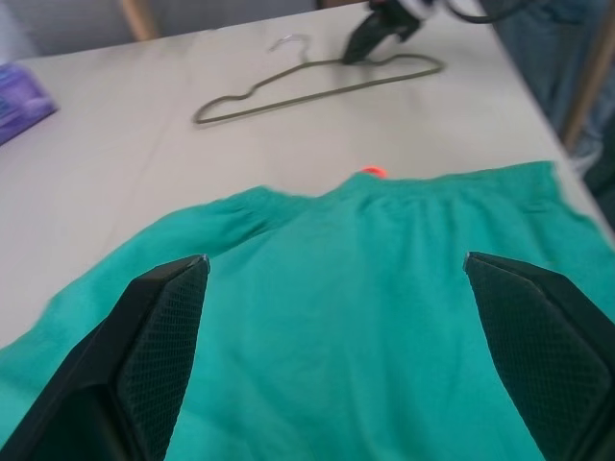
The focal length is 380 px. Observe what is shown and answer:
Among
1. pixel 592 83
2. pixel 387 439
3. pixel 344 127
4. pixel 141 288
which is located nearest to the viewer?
pixel 141 288

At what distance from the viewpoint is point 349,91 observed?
0.417 metres

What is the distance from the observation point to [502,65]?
407 mm

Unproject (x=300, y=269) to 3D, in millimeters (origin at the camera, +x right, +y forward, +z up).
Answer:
(-4, 217, -21)

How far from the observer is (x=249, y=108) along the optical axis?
1.397 ft

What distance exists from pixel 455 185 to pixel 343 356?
0.137 m

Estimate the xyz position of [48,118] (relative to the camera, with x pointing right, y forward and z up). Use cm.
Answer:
(-33.7, 48.6, 14.9)

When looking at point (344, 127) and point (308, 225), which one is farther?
point (344, 127)

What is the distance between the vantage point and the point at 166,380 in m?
0.073

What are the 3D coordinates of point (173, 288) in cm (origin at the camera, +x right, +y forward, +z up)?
(-2.8, 8.0, -1.2)

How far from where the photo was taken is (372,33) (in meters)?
0.399

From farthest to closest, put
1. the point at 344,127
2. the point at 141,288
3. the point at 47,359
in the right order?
the point at 344,127 > the point at 47,359 > the point at 141,288

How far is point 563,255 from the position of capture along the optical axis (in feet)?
0.729

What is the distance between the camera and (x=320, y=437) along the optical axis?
185mm

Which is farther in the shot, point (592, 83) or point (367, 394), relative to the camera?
point (592, 83)

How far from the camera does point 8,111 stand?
17.75 inches

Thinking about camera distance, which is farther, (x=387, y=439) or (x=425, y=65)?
(x=425, y=65)

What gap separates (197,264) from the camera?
0.316ft

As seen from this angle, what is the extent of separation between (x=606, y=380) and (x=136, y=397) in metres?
0.074

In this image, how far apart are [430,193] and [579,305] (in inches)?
7.51

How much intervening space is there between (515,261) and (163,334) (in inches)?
3.10

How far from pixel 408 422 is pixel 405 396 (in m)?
0.012
